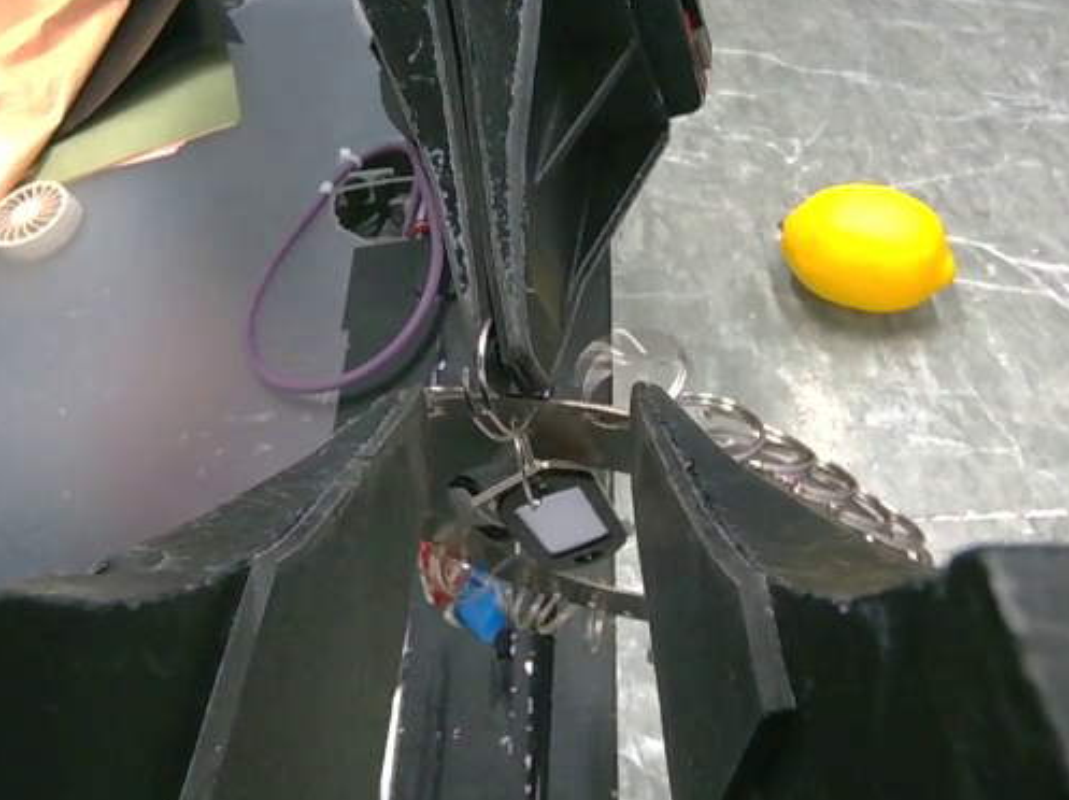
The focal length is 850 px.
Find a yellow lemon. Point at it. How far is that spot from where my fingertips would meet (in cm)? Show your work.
Where the fingertips would meet: at (525, 402), depth: about 14.9 cm
Yellow lemon: at (867, 246), depth: about 43.4 cm
Ahead = object depth - fingertip depth = 43.4 - 14.9 = 28.5 cm
Right of the fingertips: about 16.6 cm
Down from the fingertips: about -4.5 cm
Straight-line distance = sqrt(ahead^2 + right^2 + down^2) = sqrt(28.5^2 + 16.6^2 + (-4.5)^2) = 33.3 cm
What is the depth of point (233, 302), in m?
0.545
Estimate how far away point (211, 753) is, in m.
0.064
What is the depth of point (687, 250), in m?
0.519
